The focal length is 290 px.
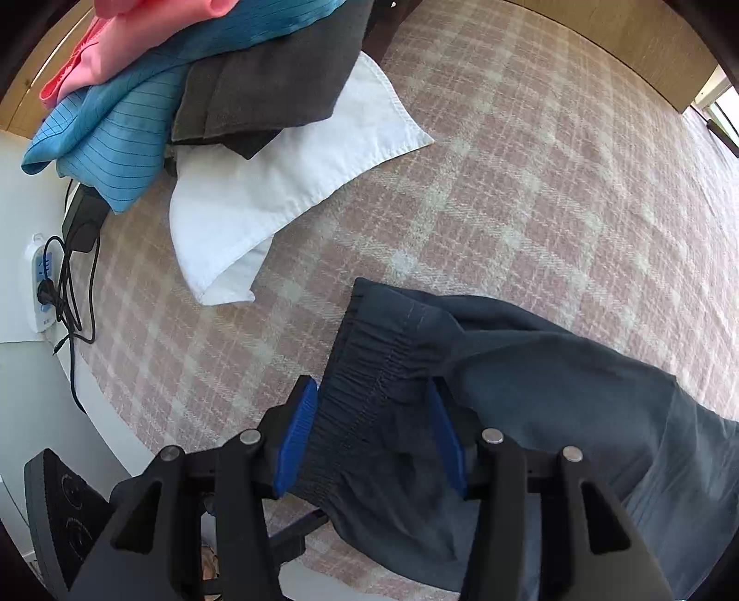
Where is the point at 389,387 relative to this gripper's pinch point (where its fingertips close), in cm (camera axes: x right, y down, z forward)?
(0.9, 0.3, 1.0)

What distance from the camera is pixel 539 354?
0.417 ft

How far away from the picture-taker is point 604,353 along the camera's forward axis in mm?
117

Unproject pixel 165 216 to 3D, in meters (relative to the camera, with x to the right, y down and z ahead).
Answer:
(-0.176, -0.079, 0.192)

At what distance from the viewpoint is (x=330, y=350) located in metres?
0.165

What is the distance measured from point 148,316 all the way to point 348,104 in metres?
0.221

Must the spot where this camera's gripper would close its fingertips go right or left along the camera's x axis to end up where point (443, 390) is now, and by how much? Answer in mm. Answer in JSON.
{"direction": "right", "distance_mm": 27}

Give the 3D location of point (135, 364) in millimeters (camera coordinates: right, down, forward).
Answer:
(-217, 52, 195)

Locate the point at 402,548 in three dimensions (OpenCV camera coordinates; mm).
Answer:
(19, 137, 120)

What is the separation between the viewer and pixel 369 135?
13.4 centimetres

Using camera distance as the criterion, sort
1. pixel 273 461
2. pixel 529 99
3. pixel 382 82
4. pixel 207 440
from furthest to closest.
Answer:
pixel 207 440, pixel 529 99, pixel 382 82, pixel 273 461

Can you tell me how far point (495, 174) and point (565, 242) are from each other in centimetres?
5.9

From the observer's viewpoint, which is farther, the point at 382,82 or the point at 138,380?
the point at 138,380

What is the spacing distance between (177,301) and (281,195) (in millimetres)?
128

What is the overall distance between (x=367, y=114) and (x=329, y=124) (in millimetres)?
22

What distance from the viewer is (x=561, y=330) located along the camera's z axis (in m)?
0.129

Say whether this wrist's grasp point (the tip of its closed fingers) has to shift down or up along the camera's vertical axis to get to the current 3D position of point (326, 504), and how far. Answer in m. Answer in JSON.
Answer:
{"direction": "down", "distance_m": 0.073}

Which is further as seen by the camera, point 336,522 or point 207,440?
point 207,440

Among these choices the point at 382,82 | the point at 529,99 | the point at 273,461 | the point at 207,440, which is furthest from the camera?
the point at 207,440

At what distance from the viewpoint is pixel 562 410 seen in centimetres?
12.0

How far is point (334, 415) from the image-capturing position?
0.142 meters

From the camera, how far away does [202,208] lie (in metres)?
0.114

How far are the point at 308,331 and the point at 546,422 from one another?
145 mm

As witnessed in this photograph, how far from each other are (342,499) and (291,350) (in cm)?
9.4

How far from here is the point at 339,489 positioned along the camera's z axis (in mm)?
133

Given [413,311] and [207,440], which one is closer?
[413,311]

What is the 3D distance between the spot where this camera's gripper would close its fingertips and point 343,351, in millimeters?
27
